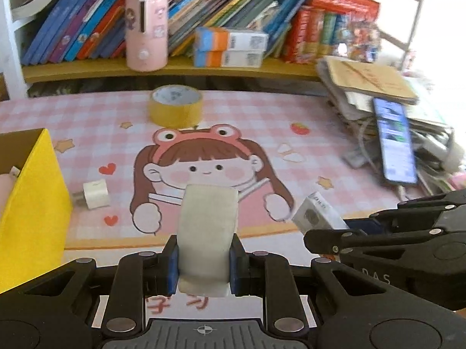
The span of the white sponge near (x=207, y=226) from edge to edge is 1.0 inches.
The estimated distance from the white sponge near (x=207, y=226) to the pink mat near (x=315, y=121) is 18.1 inches.
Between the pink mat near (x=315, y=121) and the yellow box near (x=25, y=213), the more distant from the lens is the pink mat.
